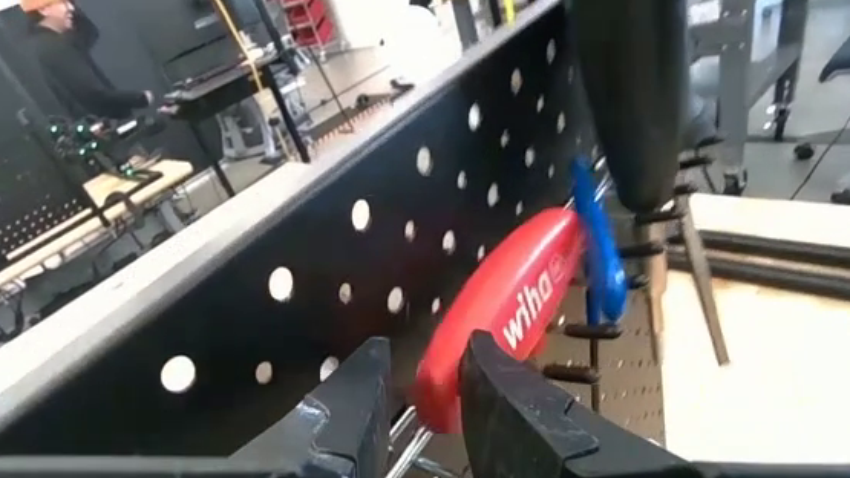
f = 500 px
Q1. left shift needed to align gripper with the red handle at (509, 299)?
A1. Nope

